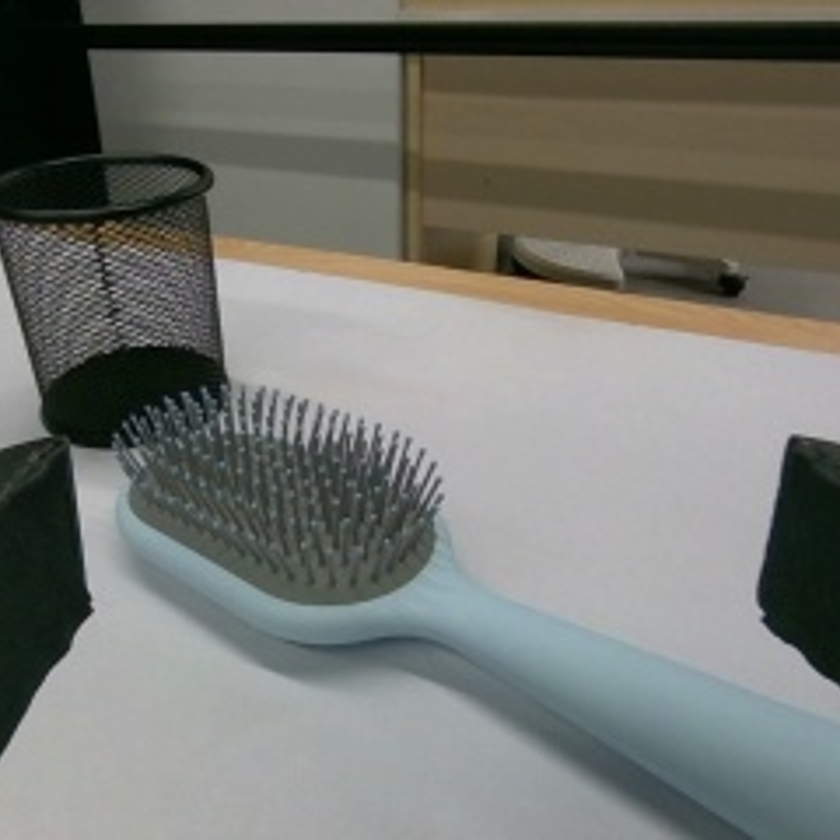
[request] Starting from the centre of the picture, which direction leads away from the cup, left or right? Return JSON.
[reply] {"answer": "right"}
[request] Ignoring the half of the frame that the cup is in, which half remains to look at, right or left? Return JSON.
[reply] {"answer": "right"}
